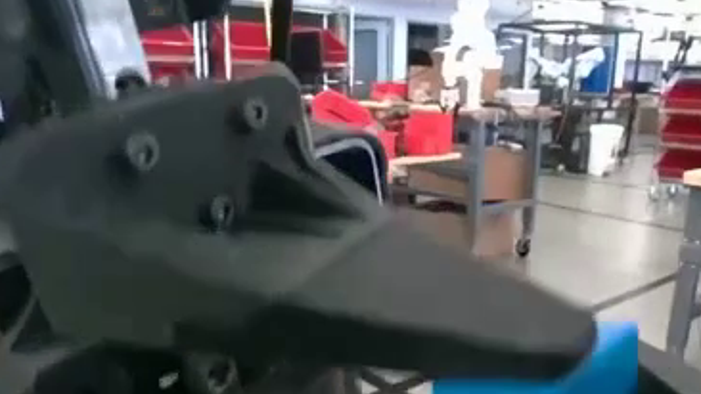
Prompt: Range to the spot at pixel (x=696, y=322)? In m, please.
Response: Approximately 2.77 m.

Prompt: Need depth of the spot at pixel (x=613, y=48) from the camera. In m, please.
Response: I'd say 5.25 m.

Prompt: When you look at this photo, can you tell me which of the two, the spot at pixel (x=92, y=167) or the spot at pixel (x=640, y=136), is positioned farther away from the camera that took it?
Response: That's the spot at pixel (x=640, y=136).

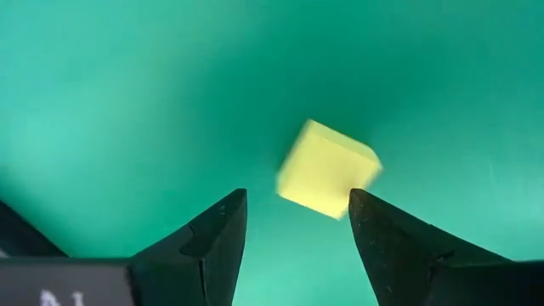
Prompt: Range to the spot at pixel (x=283, y=245)? In m, please.
Response: Approximately 0.14 m.

Prompt: Need depth of the spot at pixel (x=199, y=232) from the camera. In m, please.
Response: I'd say 0.07 m.

Prompt: When you look at this photo, can you tell me which of the two, the spot at pixel (x=399, y=244) or the spot at pixel (x=381, y=148), is positioned farther away from the camera that took it?
Response: That's the spot at pixel (x=381, y=148).

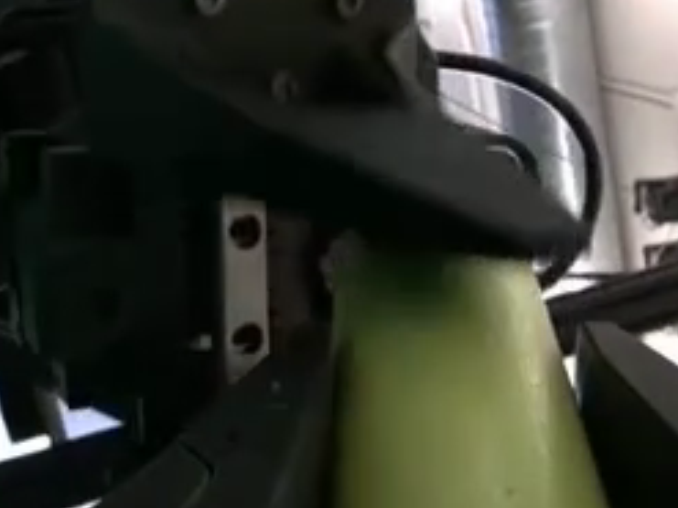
Prompt: Range to the spot at pixel (x=157, y=468)? In m, please.
Response: Approximately 0.07 m.

Prompt: Need depth of the spot at pixel (x=481, y=196) from the camera. In m, please.
Response: I'd say 0.11 m.

Prompt: When you look at this photo, can you tell me which of the two, the spot at pixel (x=613, y=284) or the spot at pixel (x=245, y=240), is positioned farther away from the camera that took it?
Response: That's the spot at pixel (x=613, y=284).

